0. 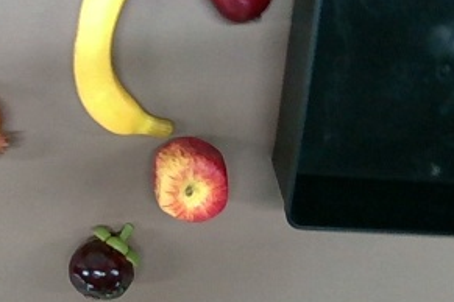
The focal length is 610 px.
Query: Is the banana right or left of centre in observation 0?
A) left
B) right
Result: A) left
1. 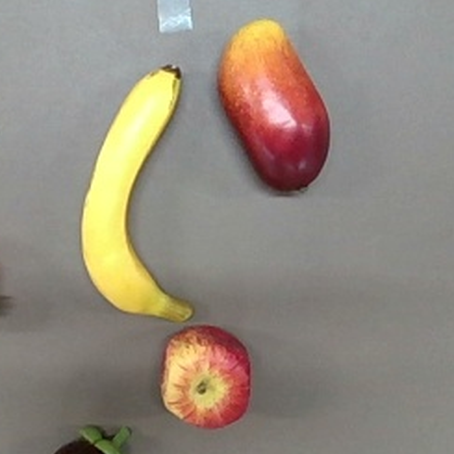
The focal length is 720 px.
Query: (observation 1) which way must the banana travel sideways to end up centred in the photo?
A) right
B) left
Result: A) right
